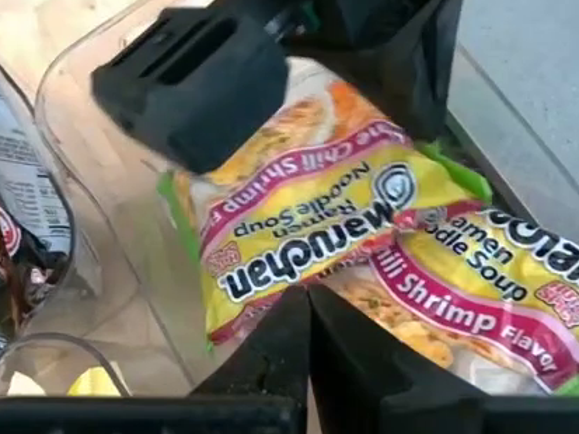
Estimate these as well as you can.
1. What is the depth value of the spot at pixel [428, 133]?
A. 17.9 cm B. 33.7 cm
A
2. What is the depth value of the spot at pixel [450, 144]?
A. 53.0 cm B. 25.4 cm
B
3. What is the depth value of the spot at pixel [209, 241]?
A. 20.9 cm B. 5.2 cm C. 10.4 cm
A
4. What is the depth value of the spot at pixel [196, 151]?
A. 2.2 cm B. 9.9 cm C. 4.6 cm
B
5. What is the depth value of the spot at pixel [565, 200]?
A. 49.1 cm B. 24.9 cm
B
